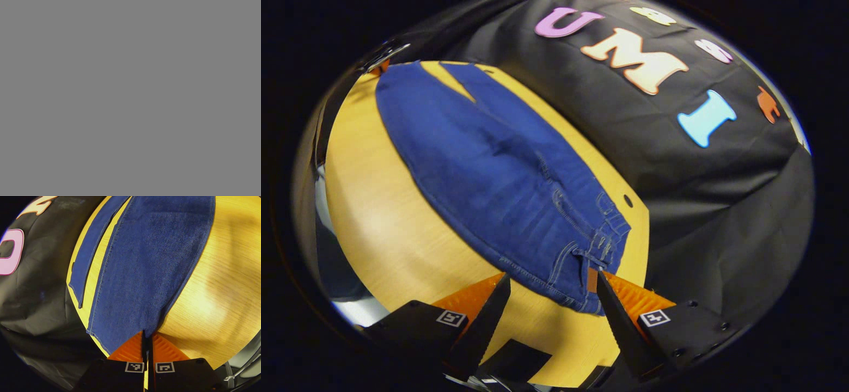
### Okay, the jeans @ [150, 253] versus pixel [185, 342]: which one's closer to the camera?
pixel [185, 342]

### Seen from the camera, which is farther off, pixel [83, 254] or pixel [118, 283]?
pixel [83, 254]

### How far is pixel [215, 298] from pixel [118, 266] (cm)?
16.6 cm

